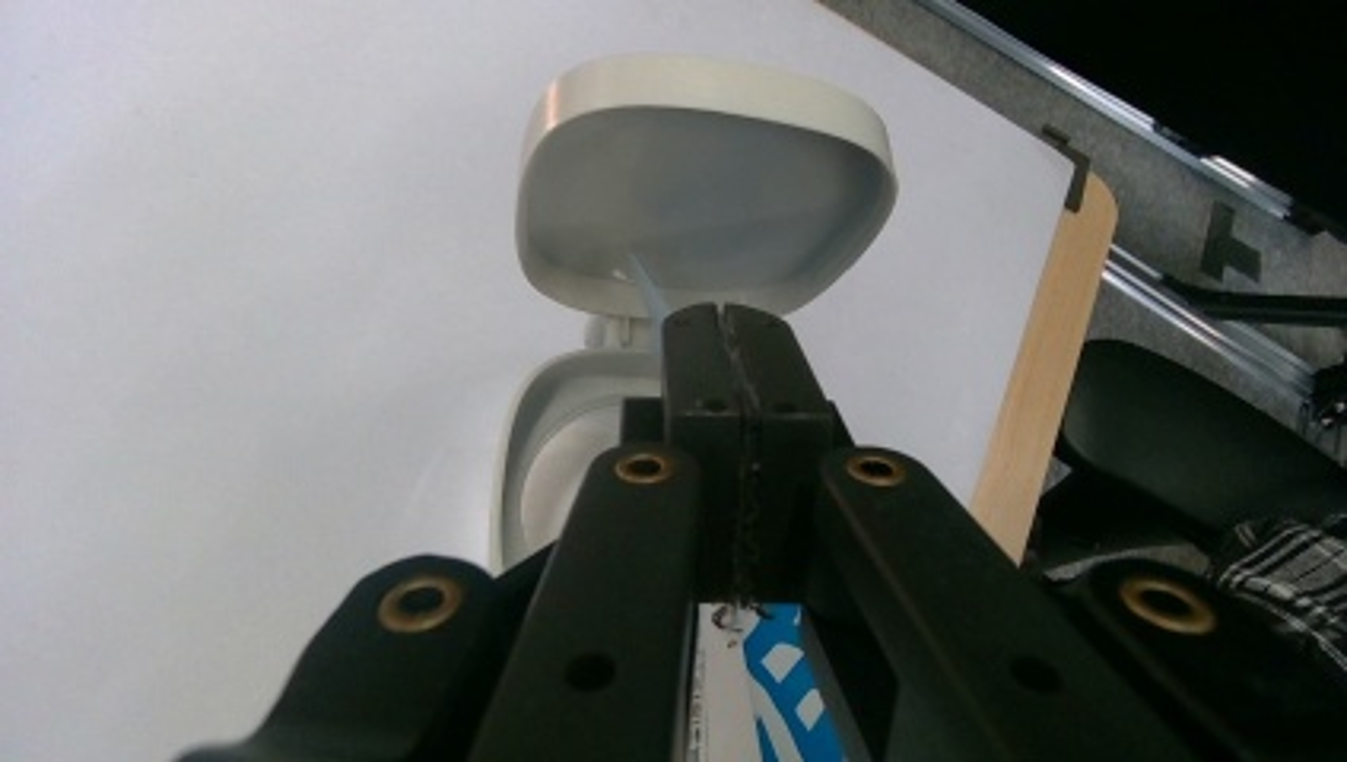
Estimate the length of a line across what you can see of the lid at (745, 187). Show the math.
Actual size ≈ 7.3 cm
Edges: (519, 187), (897, 187)
Size in pixels = 897 − 519 = 378 px
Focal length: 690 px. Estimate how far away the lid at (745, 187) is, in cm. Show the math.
Distance = focal length × actual size ÷ size in pixels = 690 × 7.3 ÷ 378 = 13.3 cm
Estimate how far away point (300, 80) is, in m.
0.295
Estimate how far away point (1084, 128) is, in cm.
138.8
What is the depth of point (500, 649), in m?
0.062
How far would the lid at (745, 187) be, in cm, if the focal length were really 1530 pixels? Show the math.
Distance = focal length × actual size ÷ size in pixels = 1530 × 7.3 ÷ 378 = 29.5 cm
